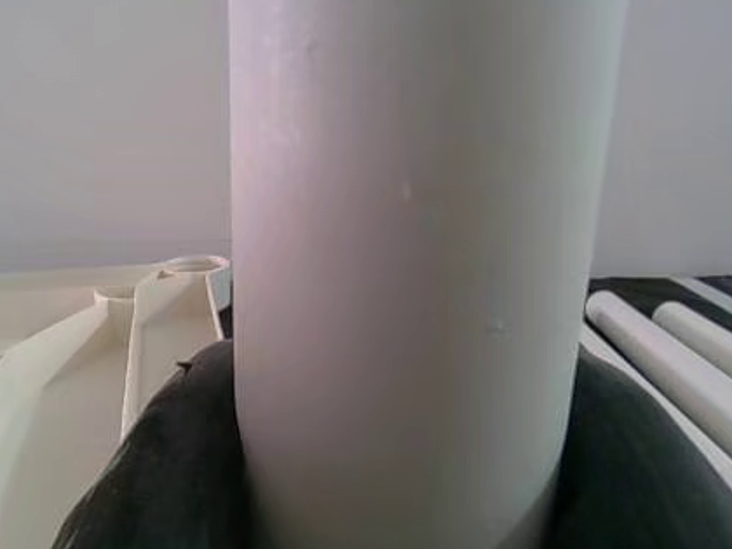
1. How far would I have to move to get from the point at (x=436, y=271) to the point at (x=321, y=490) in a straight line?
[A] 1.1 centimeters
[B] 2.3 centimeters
[B]
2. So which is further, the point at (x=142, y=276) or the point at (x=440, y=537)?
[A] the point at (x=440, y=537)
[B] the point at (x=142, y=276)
[B]
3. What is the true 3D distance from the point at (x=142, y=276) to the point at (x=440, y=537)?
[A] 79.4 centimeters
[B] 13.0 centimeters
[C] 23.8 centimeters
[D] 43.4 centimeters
[D]
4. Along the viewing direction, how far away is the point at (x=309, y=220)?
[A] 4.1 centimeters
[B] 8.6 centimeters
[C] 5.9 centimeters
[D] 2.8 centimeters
[C]
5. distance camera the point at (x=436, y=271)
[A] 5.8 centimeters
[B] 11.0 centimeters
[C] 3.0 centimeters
[A]
